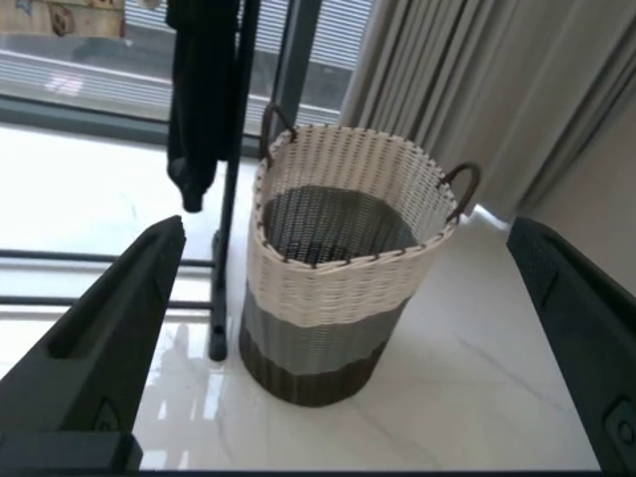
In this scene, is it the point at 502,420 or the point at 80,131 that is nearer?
the point at 502,420

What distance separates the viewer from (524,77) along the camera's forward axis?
143.1 cm

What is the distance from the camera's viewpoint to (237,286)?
3.725 feet

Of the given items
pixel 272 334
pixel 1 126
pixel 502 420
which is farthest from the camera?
pixel 1 126

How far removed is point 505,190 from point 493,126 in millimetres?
289

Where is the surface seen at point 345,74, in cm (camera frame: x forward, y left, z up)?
(154.2, -9.7, 58.6)

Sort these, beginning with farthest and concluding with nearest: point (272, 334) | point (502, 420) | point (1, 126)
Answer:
point (1, 126) > point (502, 420) > point (272, 334)

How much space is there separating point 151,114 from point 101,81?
7.19 inches

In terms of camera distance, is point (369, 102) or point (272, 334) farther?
point (369, 102)

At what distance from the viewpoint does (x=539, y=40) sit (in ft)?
4.469

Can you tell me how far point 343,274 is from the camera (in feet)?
2.034

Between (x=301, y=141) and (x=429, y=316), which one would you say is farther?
(x=429, y=316)

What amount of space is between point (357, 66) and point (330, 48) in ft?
0.645

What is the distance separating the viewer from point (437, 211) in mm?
830

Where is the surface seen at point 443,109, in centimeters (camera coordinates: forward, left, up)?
(144.5, -41.9, 43.2)

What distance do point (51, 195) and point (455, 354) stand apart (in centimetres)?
119.2

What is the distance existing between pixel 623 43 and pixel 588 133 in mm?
285

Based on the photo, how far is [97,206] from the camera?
1195 mm

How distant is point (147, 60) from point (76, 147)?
36.6 centimetres

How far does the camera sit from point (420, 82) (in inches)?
54.11

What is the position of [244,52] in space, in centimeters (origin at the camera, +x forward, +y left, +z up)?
(78.1, 13.4, 33.9)

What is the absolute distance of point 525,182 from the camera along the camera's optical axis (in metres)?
1.635

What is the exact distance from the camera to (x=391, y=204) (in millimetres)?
1052
